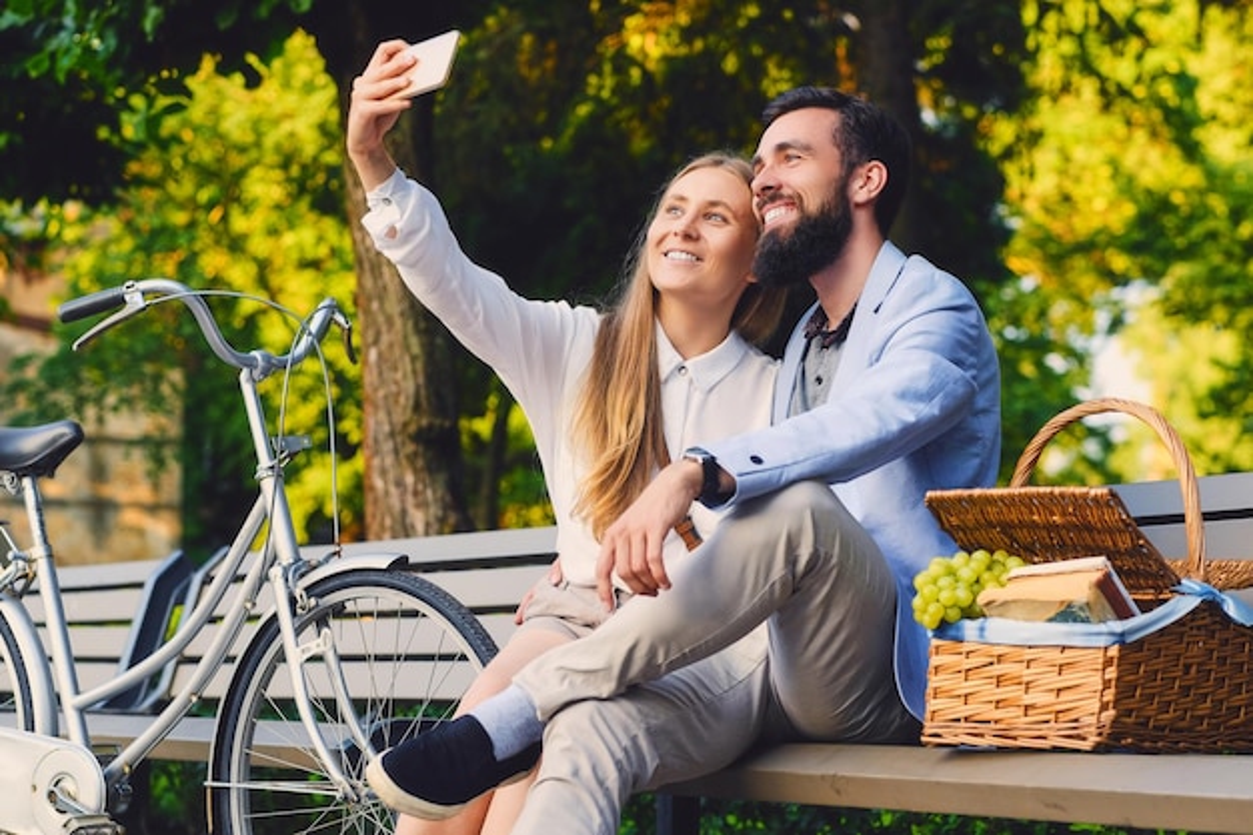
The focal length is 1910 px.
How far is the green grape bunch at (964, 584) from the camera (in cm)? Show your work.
Opposite edges: (912, 598), (1024, 565)
True size ≈ 18.3 cm
Size in pixels = √((1024 − 912)² + (598 − 565)²) = 117 px
Distance from the camera = focal length × true size / size in pixels = 1910 × 18.3 / 117 = 298.7 cm
